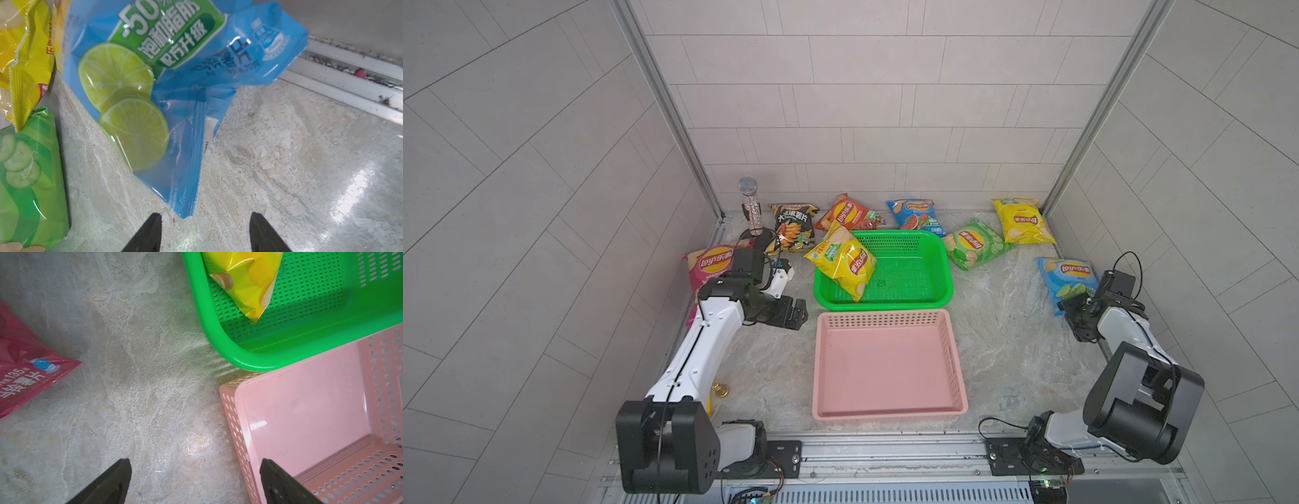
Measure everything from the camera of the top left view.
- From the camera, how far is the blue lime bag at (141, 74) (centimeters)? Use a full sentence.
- Relative to the camera, the blue lime bag at (141, 74) sits at a depth of 9.2 cm.
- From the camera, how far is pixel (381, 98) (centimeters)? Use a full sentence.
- Relative to the camera, pixel (381, 98) sits at a depth of 11.2 cm.
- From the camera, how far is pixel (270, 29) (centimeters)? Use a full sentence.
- Relative to the camera, pixel (270, 29) sits at a depth of 7.7 cm.
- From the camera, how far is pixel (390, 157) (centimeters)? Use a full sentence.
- Relative to the camera, pixel (390, 157) sits at a depth of 11.1 cm.
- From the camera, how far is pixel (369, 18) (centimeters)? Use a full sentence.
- Relative to the camera, pixel (369, 18) sits at a depth of 11.1 cm.
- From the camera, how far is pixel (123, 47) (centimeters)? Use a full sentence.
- Relative to the camera, pixel (123, 47) sits at a depth of 8.3 cm.
